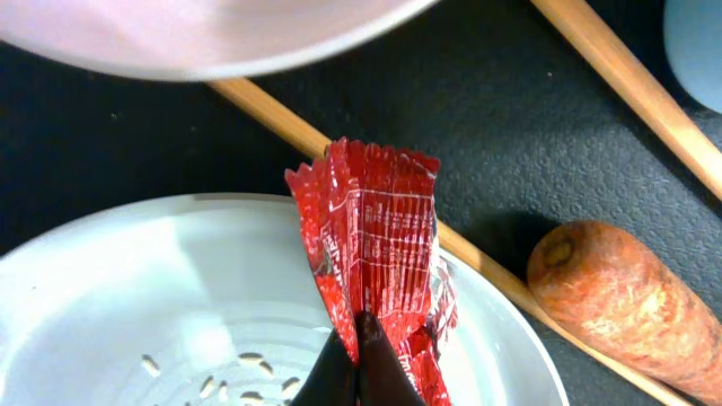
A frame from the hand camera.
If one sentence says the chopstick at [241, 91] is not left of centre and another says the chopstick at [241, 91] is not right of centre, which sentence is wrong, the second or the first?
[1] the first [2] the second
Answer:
[1]
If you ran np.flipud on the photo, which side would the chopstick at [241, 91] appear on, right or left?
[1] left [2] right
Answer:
[1]
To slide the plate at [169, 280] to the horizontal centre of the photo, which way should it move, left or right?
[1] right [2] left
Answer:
[1]
